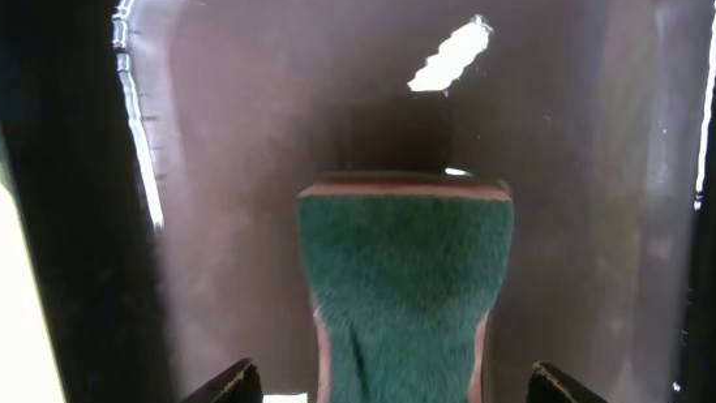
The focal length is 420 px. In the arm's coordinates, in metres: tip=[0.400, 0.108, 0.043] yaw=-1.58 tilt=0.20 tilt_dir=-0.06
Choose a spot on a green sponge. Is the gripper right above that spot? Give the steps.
Green sponge: pixel (406, 236)
Spot straight below the gripper: (391, 356)
Error right in the picture ≈ 0.004 m
Error up in the picture ≈ 0.031 m
Picture right, in the arm's axes = (cos(yaw), sin(yaw)) = (cos(-1.58), sin(-1.58)) = (-0.009, -1.000)
Picture up, in the arm's axes = (-sin(yaw), cos(yaw)) = (1.000, -0.009)
Move = error right × picture right + error up × picture up = 0.004 × (-0.009, -1.000) + 0.031 × (1.000, -0.009) = (0.031, -0.004) m
New position = tip + move = (0.400, 0.108) + (0.031, -0.004) = (0.431, 0.104) m
Distance to move = √(0.031² + (-0.004)²) = 0.031 m
Lined up (within 0.02 m)? 0.031 ≥ 0.02, so no
